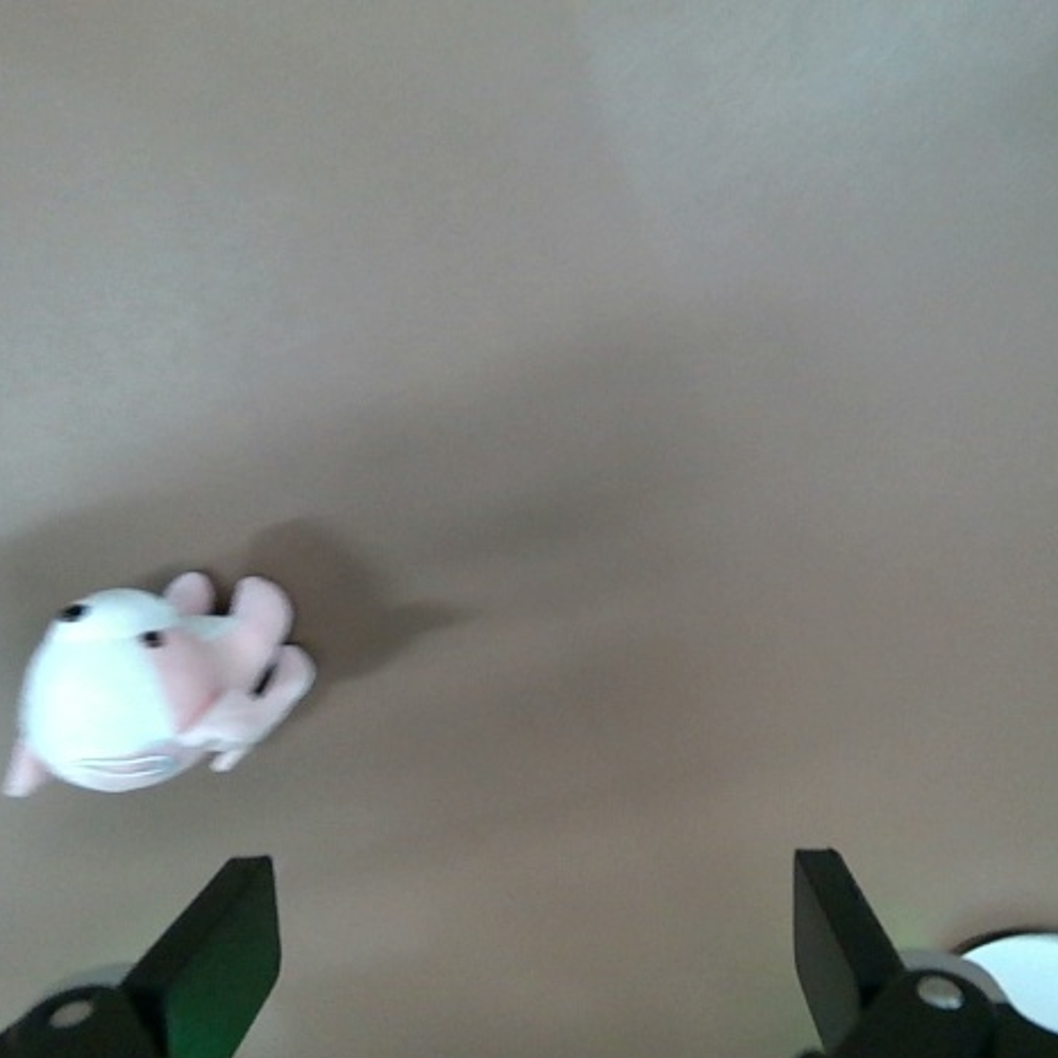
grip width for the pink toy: 11 cm
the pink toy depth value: 48 cm
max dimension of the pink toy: 17 cm
